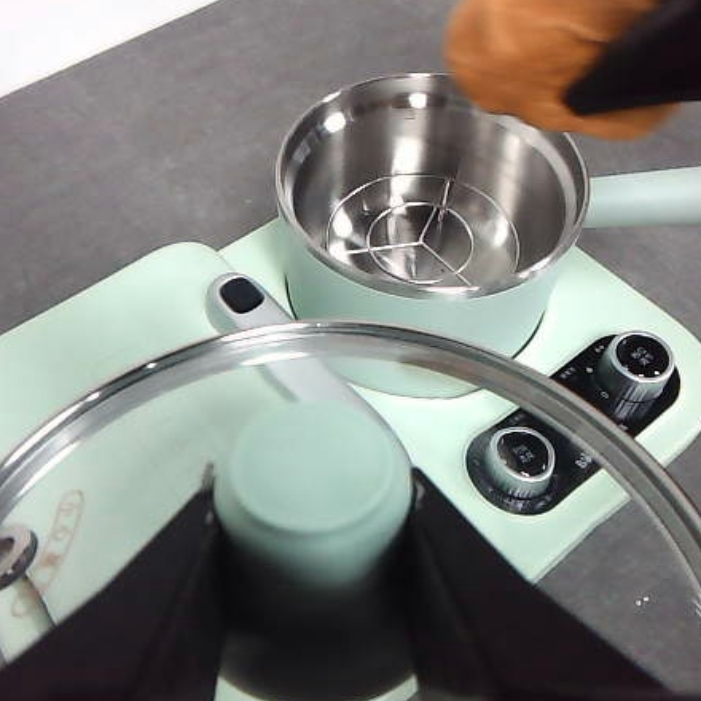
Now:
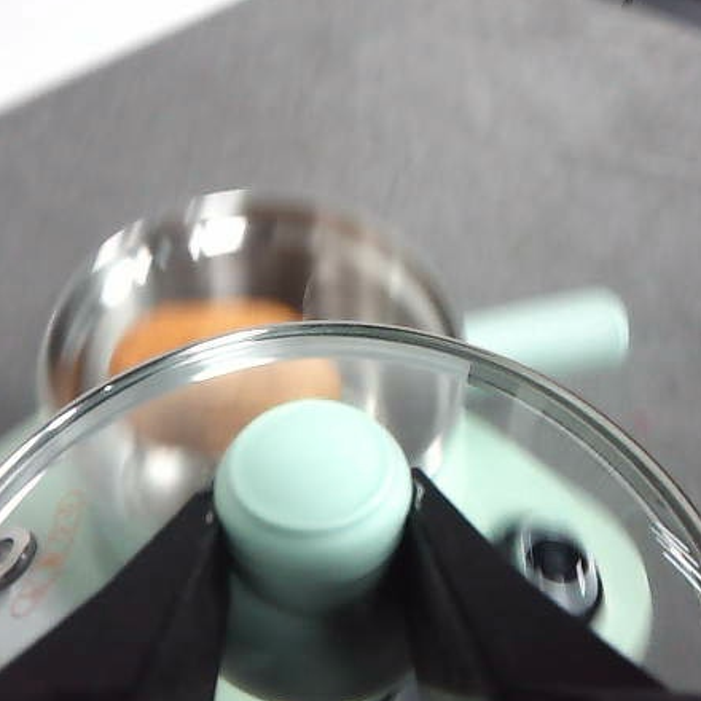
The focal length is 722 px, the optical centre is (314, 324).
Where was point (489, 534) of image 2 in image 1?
[590, 349]
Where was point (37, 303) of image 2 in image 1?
[239, 165]
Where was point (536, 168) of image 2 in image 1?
hidden
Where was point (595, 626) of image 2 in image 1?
[665, 417]
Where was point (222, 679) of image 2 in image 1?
moved
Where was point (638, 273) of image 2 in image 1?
out of view
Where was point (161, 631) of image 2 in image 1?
on the gripper
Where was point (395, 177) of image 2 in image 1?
hidden
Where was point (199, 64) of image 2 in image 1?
out of view
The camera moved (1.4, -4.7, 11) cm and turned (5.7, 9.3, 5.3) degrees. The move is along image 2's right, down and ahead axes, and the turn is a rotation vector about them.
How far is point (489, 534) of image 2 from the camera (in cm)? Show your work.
In image 1: (590, 349)
Lens distortion: small
With the camera's turn undone = (590, 349) rotated by (-5.7, -9.3, -5.3) degrees = (468, 399)
Parallax in y = 399 - 534 = -135 px
Pixels from centre = 399 - 324 = 75 px
Depth = (focal length * move down - pixels from centre * move ahead) / parallax = (722 * (-4.7) - 75 * 11) / (-135) = (-3393.4 - 825) / (-135) = -4218.4 / (-135) = 31.2 cm
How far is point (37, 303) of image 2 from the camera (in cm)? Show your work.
In image 1: (239, 165)
Lens distortion: small
With the camera's turn undone = (239, 165) rotated by (-5.7, -9.3, -5.3) degrees = (108, 248)
Parallax in x = 108 - 37 = 71 px
Pixels from centre = 108 - 314 = -206 px
Depth = (focal length * move right - pixels from centre * move ahead) / parallax = (722 * 1.4 - (-206) * 11) / 71 = (1010.8 - (-2266)) / 71 = 3276.8 / 71 = 46.2 cm
